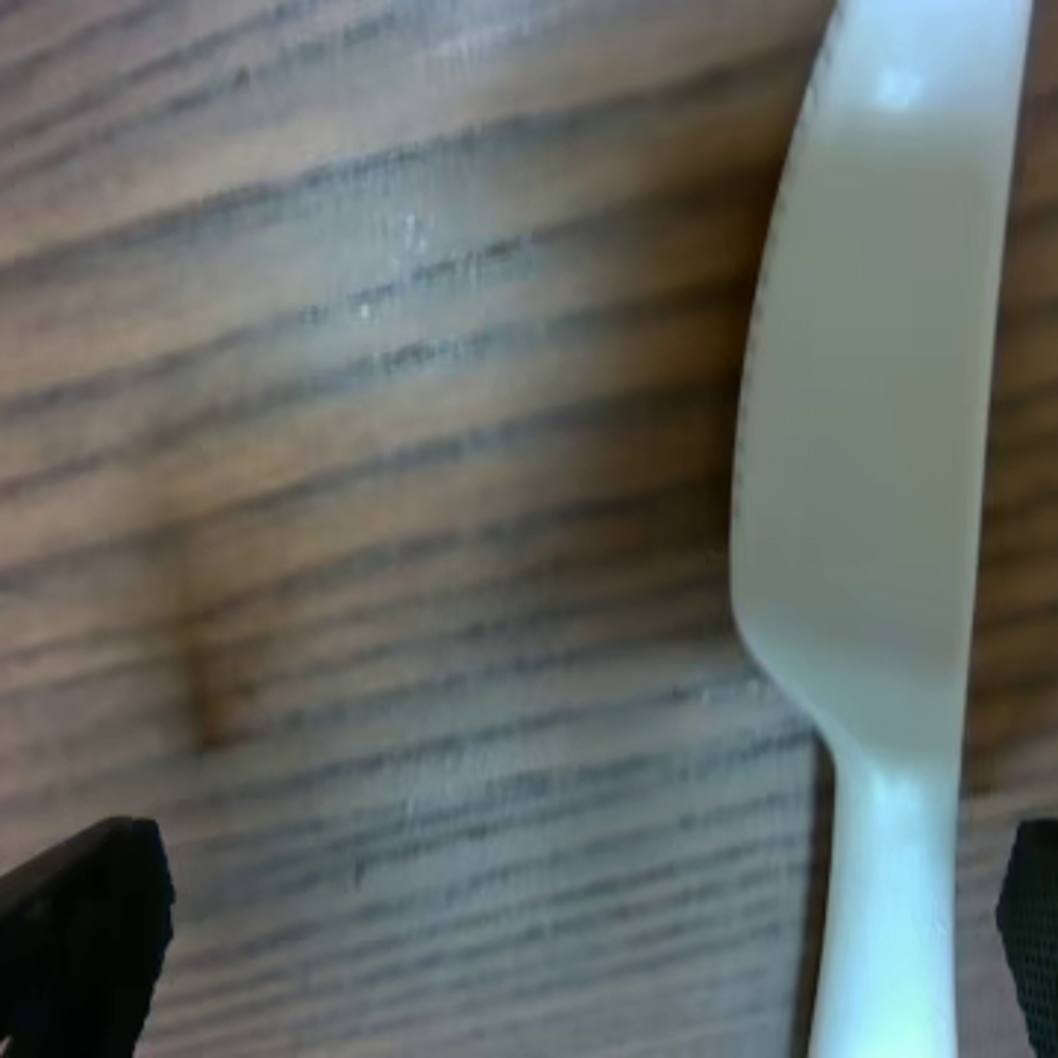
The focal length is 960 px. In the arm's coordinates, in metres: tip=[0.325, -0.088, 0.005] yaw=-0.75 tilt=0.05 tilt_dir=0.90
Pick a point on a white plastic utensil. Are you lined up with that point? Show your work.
White plastic utensil: at (877, 304)
Going straight down, the gripper lands at: (570, 793)
Offset right in the picture ~ 0.027 m
Offset up in the picture ~ 0.054 m
Picture right, in the arm's axes = (cos(yaw), sin(yaw)) = (cos(-0.75), sin(-0.75)) = (0.732, -0.682)
Picture up, in the arm's axes = (-sin(yaw), cos(yaw)) = (0.682, 0.732)
Move = offset right * picture right + offset up * picture up = 0.027 * (0.732, -0.682) + 0.054 * (0.682, 0.732) = (0.057, 0.021) m
Goal = tip + move = (0.325, -0.088) + (0.057, 0.021) = (0.382, -0.067) m
Length of the move = sqrt(0.057**2 + 0.021**2) = 0.061 m
Lined up (within 0.02 m)? 0.061 >= 0.02, so no
